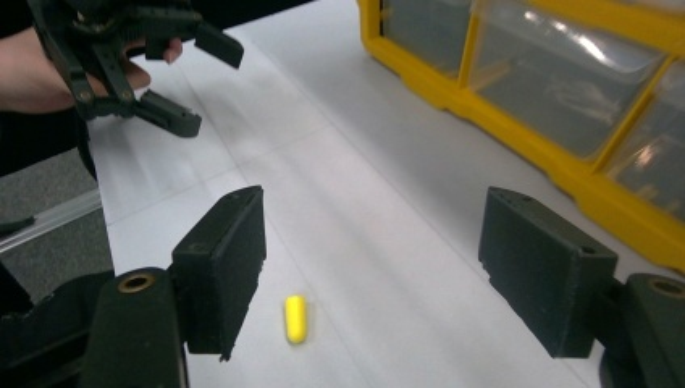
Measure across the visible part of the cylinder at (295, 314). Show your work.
Real span ~ 2.6 cm
Edge pixels: (295, 295), (295, 343)
Span in pixels = 343 - 295 = 48 px
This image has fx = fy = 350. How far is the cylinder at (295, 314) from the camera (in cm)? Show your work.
Depth = focal length * real span / span in pixels = 350 * 2.6 / 48 = 19.0 cm
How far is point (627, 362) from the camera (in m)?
0.061
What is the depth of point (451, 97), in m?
0.298
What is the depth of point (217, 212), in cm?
8.1
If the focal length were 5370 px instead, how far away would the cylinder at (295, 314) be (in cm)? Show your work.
Depth = focal length * real span / span in pixels = 5370 * 2.6 / 48 = 290.9 cm
